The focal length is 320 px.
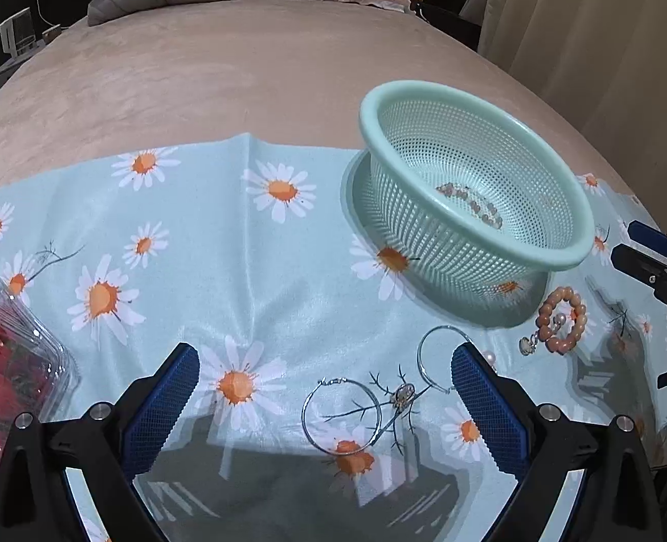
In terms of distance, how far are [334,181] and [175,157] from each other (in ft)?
0.456

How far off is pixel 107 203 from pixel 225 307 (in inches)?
5.49

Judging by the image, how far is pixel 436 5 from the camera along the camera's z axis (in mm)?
1226

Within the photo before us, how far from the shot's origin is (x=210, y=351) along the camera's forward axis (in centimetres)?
16.3

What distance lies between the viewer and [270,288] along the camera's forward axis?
0.189 meters

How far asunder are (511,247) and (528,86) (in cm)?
151.6

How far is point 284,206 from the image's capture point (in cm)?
22.4

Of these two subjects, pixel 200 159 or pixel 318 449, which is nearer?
pixel 318 449

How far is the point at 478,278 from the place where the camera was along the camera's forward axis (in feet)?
0.653

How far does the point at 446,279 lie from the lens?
8.77 inches

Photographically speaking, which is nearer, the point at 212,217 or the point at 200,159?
the point at 212,217

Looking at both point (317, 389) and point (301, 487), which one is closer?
point (301, 487)

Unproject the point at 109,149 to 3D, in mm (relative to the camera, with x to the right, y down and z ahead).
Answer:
(-218, -116, 233)

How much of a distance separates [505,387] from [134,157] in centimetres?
30.6

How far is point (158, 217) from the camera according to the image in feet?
0.657

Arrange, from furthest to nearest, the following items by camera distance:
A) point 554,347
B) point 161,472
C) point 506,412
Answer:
point 554,347
point 161,472
point 506,412

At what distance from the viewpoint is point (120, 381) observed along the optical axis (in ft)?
0.452

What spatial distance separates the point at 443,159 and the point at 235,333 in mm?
264

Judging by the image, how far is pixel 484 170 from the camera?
296 millimetres

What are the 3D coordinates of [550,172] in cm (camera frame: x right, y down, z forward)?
(20.8, -9.1, 23.8)

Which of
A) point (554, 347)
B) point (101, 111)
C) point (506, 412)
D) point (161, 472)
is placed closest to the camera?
point (506, 412)

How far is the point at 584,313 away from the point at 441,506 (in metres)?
0.222

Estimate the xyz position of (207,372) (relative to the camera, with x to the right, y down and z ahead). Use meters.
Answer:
(-0.069, 0.057, 0.157)
